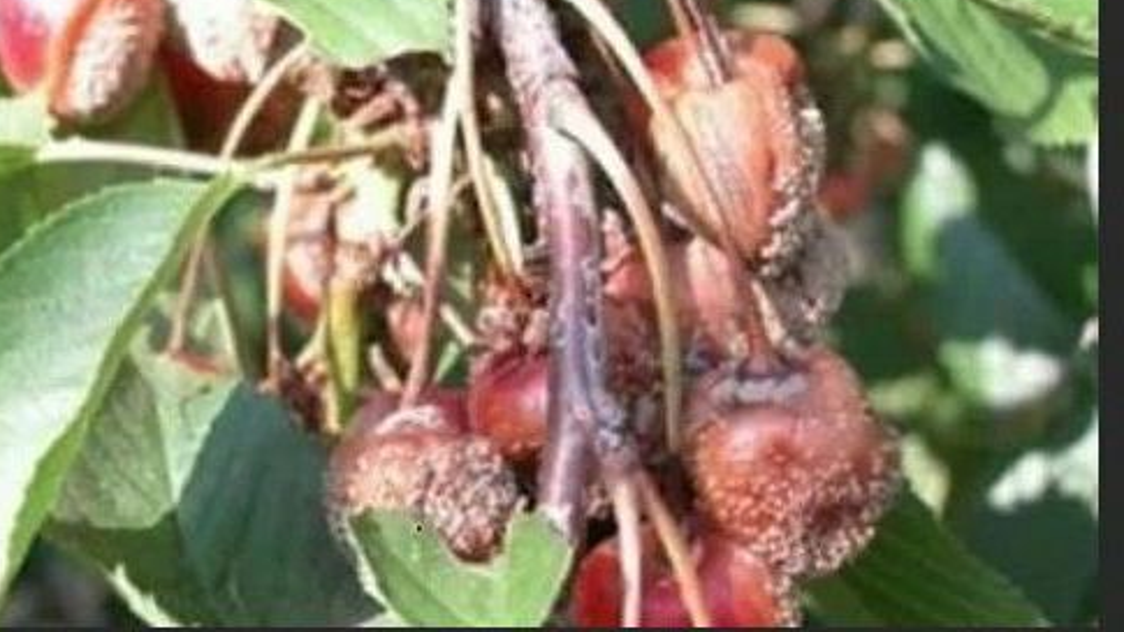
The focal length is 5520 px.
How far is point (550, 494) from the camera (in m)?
0.465
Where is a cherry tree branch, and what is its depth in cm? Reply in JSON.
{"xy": [527, 70], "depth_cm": 49.7}
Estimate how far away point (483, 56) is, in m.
0.513
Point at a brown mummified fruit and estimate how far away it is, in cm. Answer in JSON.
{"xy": [742, 144], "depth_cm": 50.0}
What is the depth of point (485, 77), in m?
0.515
